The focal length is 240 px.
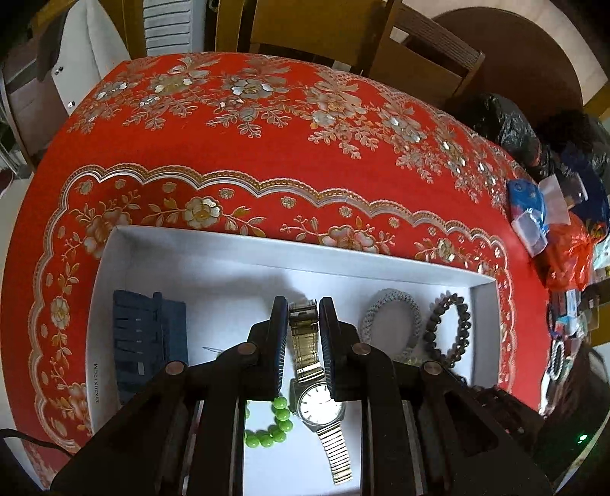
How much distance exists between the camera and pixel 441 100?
0.597 meters

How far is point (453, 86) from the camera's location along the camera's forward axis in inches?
20.90

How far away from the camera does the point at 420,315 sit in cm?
17.9

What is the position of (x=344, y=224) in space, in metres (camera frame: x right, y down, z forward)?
(0.035, -0.021, 0.193)

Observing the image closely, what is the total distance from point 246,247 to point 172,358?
3.29 inches

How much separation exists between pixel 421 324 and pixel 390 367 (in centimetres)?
13.7

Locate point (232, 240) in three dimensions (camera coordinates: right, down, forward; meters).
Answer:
(-0.040, -0.005, 0.132)

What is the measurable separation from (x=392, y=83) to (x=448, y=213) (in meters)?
0.575

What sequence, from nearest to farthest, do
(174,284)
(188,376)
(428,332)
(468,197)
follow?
(188,376) < (174,284) < (428,332) < (468,197)

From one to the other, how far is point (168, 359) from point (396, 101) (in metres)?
0.421

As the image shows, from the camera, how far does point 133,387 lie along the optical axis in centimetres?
7.8

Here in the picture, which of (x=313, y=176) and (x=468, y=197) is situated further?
(x=468, y=197)

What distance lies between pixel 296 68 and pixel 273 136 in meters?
0.161

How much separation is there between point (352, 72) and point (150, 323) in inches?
32.47

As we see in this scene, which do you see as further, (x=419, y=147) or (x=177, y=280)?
(x=419, y=147)

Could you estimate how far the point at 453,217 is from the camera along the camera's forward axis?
0.239 m

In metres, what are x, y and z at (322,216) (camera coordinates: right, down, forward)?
(0.017, -0.027, 0.190)

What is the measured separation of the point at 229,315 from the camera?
14.5 centimetres

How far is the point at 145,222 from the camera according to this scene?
151 mm

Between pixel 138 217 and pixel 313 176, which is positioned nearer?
pixel 138 217

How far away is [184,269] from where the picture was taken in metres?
0.147

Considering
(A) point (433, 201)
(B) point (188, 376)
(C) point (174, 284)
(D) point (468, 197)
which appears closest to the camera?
(B) point (188, 376)

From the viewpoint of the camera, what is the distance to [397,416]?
0.145 feet
